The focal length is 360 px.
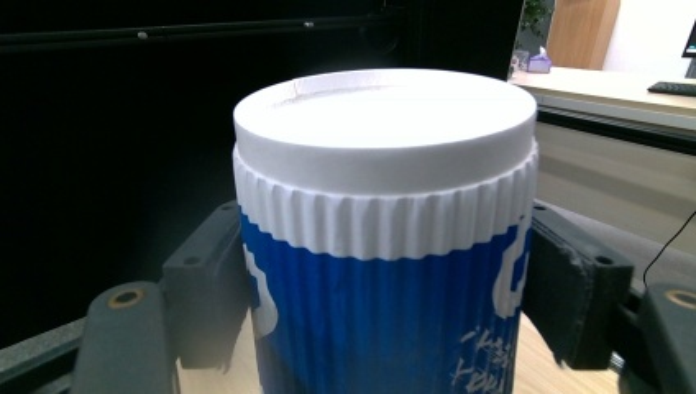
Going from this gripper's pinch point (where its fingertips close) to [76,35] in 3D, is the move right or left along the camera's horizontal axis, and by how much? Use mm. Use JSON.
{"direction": "left", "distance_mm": 693}

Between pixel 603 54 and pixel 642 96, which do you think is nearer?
pixel 642 96

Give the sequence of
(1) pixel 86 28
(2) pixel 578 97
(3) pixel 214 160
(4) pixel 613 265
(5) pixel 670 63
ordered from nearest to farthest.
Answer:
(4) pixel 613 265, (1) pixel 86 28, (3) pixel 214 160, (2) pixel 578 97, (5) pixel 670 63

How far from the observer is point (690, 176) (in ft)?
3.894

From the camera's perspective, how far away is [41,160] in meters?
0.944

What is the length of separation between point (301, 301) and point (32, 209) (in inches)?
49.10

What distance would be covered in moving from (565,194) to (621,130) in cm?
59.6

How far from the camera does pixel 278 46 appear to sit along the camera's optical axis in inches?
46.74

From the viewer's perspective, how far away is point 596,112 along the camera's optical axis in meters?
1.339

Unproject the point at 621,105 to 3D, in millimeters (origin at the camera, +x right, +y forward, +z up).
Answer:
(987, 1274, 326)

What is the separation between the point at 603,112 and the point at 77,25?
1.701 meters

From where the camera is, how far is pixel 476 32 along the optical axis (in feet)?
4.231

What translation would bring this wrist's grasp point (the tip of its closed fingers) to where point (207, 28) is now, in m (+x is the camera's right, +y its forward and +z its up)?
(-0.417, 0.925, 0.497)

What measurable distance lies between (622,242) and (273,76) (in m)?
1.506

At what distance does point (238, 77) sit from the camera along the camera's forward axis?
3.755ft

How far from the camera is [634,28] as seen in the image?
367.8 centimetres

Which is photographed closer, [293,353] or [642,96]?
[293,353]

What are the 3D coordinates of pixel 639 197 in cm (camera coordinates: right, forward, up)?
(108.7, 131.7, -0.5)

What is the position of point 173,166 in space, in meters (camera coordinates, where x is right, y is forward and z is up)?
(-0.546, 1.116, 0.093)

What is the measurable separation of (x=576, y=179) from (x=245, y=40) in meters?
1.395

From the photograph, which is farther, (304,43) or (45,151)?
(304,43)

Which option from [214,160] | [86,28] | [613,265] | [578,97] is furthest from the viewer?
[578,97]

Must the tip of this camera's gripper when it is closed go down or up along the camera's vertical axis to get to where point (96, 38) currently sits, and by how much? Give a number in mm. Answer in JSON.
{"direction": "up", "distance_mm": 415}

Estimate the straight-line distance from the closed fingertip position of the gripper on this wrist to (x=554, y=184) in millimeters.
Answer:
1710

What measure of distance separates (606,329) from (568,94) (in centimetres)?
166.1

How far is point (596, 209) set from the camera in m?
1.446

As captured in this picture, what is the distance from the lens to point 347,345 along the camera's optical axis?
0.064m
